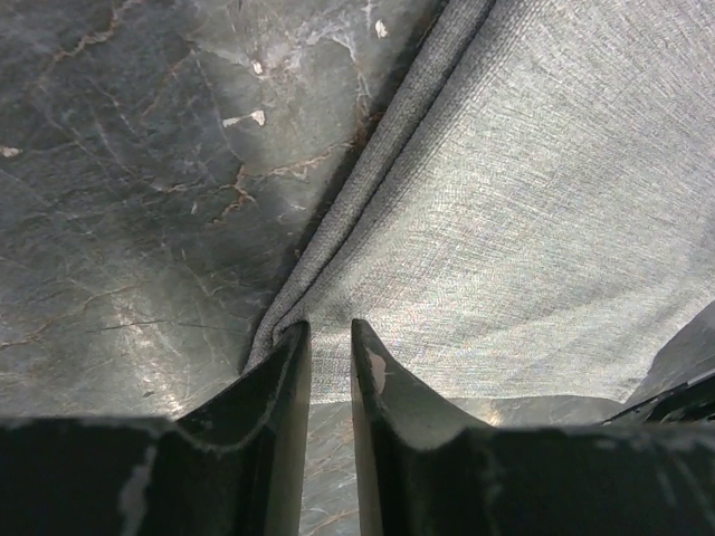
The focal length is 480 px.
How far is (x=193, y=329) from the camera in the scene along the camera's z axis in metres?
0.132

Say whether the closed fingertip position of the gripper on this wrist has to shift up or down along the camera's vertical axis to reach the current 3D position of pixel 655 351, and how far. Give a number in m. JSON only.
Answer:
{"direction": "down", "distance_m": 0.030}

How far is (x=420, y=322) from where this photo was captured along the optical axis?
171mm

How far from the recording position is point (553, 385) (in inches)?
10.32

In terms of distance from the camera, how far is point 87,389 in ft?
0.424

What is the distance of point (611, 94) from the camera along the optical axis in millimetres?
139

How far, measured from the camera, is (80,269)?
0.348 ft

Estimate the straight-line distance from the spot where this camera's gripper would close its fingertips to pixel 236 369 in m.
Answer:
0.032

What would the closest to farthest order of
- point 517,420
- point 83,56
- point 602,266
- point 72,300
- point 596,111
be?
point 83,56 < point 72,300 < point 596,111 < point 602,266 < point 517,420

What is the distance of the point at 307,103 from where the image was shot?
0.104 m

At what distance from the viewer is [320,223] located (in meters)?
0.128

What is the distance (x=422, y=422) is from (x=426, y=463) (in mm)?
33

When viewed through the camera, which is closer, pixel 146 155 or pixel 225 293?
pixel 146 155

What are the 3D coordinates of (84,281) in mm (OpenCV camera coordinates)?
(-63, 3, 108)

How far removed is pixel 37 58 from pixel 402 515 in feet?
0.295

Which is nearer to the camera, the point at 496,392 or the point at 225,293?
the point at 225,293

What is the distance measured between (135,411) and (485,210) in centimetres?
12.2

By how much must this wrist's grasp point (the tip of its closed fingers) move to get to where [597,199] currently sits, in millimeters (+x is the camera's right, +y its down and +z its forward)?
(91, -43, 20)

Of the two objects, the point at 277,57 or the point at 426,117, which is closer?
the point at 277,57

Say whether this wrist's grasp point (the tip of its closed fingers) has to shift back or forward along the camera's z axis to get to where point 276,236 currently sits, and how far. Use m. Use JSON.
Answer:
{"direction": "back", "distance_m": 0.025}

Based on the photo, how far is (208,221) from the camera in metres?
0.113

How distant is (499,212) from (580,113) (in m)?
0.035

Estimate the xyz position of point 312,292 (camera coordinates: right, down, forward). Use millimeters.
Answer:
(-13, 7, 139)

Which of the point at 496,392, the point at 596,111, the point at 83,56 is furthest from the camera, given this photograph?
the point at 496,392

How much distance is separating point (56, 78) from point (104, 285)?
1.91 inches

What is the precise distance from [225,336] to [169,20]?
8.5 centimetres

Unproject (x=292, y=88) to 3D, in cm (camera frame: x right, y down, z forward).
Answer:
(-1.4, -3.8, 10.1)
